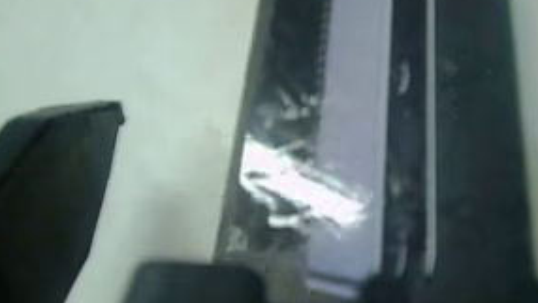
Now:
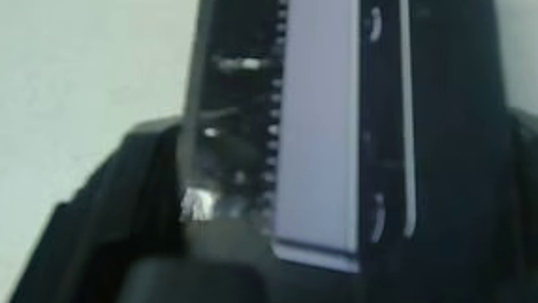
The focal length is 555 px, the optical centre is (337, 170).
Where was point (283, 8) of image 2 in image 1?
moved
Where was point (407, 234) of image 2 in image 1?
moved
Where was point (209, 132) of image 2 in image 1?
moved
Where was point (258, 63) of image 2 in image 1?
moved
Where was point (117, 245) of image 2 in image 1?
on the gripper
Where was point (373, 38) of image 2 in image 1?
moved
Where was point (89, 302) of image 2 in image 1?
on the gripper
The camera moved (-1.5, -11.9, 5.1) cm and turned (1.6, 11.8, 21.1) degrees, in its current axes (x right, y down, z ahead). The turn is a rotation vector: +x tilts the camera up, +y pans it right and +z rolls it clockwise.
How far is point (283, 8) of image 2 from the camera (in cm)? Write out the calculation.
Match in image 1: it moved, so can't triangulate
Depth by eye ~ 10.0 cm
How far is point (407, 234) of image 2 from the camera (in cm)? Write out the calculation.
Match in image 1: it moved, so can't triangulate
Depth by eye ~ 8.2 cm
